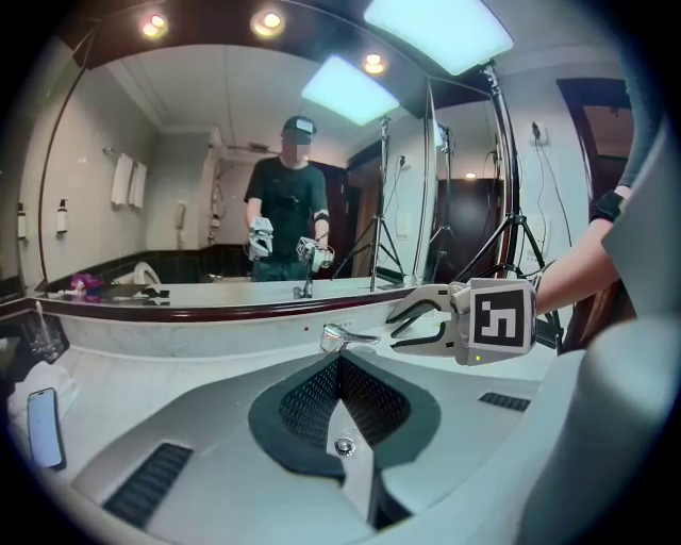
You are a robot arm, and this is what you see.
(1) What distance is the spot at pixel (476, 352) from the camera at, in millimeters?
Solution: Approximately 122 mm.
(2) Tell me if the spot at pixel (249, 384) is nearer to the camera than 44 mm.
Solution: No.
(3) What's the range from the camera to the spot at pixel (310, 347), in millimeters?
Solution: Maybe 398 mm.
(4) What distance separates the spot at pixel (256, 316) from the camera, in millimeters?
Solution: Approximately 323 mm.
(5) Estimate the camera's range to the spot at pixel (215, 157). Report lengths in millimeters.
Solution: Looks like 1312 mm.
(6) Tell me how far into the scene the spot at pixel (237, 348) sits, measured from the camera. Report lengths in millimeters.
Solution: Around 321 mm.
(7) Depth to the spot at pixel (297, 339), please. Report lengths in millimeters.
Solution: 390 mm, roughly.
(8) I'm wondering how far the spot at pixel (215, 157) is from the spot at pixel (237, 348). Report lengths in millimeters.
Solution: 2100 mm or so.
